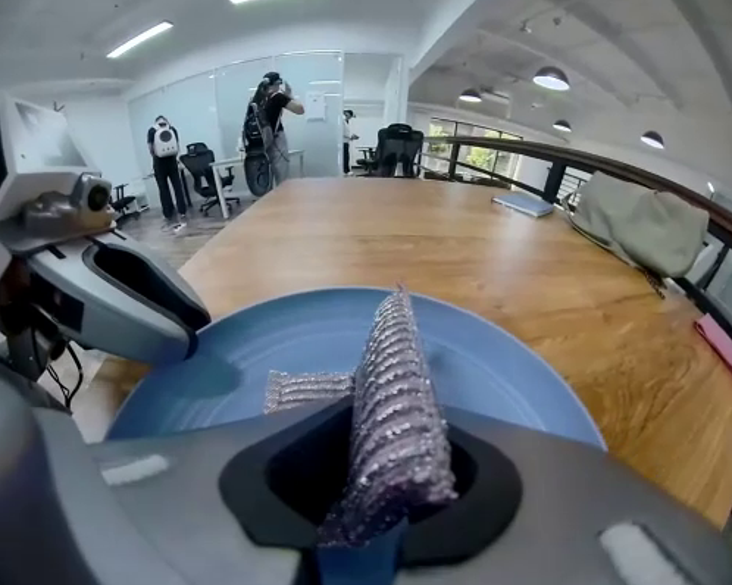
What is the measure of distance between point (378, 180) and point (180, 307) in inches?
28.00

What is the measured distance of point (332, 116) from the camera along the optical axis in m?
2.79

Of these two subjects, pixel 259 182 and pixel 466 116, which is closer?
pixel 259 182

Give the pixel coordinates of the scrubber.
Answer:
(396, 407)

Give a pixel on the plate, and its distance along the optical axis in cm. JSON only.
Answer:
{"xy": [522, 369], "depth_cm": 11.4}

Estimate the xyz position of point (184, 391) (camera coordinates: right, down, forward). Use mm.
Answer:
(-110, 60, 107)

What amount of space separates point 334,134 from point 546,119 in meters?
5.36

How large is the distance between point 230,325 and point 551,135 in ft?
24.40

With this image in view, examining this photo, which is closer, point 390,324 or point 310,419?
point 310,419

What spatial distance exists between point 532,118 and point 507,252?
665.8 cm

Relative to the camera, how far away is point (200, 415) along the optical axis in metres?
0.10

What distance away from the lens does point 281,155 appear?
182.6 cm

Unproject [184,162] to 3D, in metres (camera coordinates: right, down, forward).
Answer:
(-2.296, -1.621, 2.102)

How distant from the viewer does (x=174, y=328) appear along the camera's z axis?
95 mm

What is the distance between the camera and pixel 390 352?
92 mm

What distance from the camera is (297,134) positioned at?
2.91 m

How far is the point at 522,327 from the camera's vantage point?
0.577 ft

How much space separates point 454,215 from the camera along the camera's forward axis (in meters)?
0.42

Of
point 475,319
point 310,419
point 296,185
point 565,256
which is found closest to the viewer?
point 310,419
